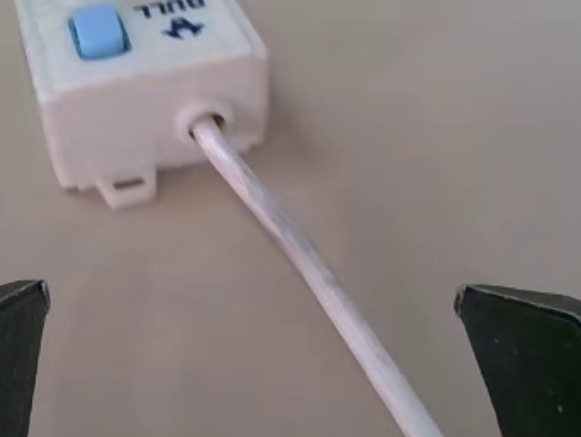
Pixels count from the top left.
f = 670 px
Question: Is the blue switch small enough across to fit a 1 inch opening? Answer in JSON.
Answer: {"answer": true}

